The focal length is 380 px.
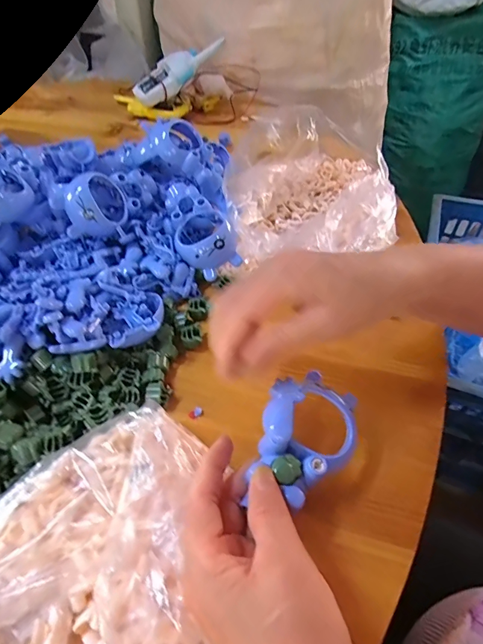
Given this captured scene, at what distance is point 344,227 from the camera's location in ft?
1.260

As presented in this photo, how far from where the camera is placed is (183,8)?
2.272 ft

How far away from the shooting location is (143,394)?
0.287m

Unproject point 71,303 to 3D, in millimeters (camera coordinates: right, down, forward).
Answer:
(-136, -15, 306)

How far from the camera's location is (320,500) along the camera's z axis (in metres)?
0.245

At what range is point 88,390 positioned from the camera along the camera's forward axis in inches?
11.30

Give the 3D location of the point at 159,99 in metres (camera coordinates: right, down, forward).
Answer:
(-0.137, -0.372, 0.638)

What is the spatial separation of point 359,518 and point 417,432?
0.247 ft

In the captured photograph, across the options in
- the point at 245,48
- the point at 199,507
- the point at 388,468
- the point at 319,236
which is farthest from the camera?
the point at 245,48

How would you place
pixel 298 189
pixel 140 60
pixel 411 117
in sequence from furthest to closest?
pixel 411 117 → pixel 140 60 → pixel 298 189

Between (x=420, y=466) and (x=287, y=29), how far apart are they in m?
0.720

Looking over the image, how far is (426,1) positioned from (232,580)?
1.546 meters

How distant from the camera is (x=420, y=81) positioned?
4.049 ft

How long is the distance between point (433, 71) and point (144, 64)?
89.1cm

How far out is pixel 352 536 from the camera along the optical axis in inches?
9.10

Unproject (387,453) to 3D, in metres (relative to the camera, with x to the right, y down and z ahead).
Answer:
(0.100, 0.090, 0.261)

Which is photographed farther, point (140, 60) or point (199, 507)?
point (140, 60)

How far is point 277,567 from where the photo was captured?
0.535ft

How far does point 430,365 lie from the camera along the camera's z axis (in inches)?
11.90

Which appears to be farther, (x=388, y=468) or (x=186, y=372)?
(x=186, y=372)

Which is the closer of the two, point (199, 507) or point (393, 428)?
point (199, 507)

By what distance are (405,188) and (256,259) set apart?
3.994ft

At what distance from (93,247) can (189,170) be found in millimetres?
131
